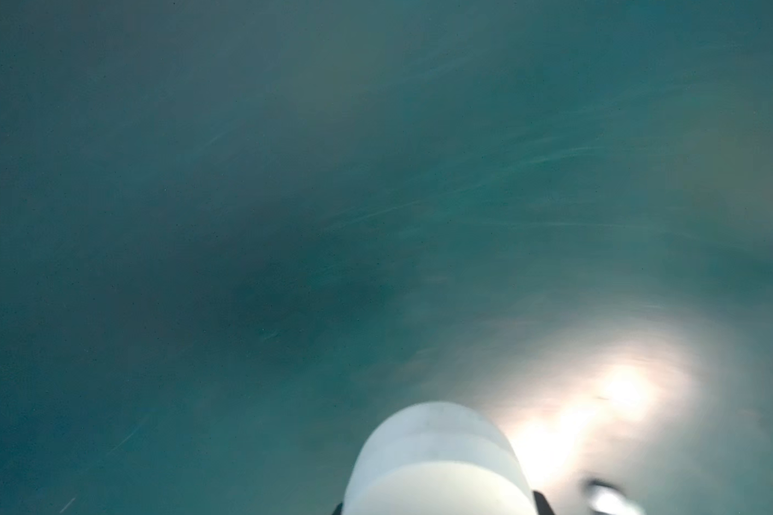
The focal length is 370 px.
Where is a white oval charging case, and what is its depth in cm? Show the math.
Location: (436, 454)
Edge pixels: (344, 500), (534, 500)
Size in pixels = 534 - 344 = 190 px
Actual size: about 3.8 cm
Distance from the camera = focal length * actual size / size in pixels = 370 * 3.8 / 190 = 7.4 cm
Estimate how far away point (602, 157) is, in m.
0.189
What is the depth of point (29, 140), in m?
0.166
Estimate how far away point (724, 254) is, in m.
0.198
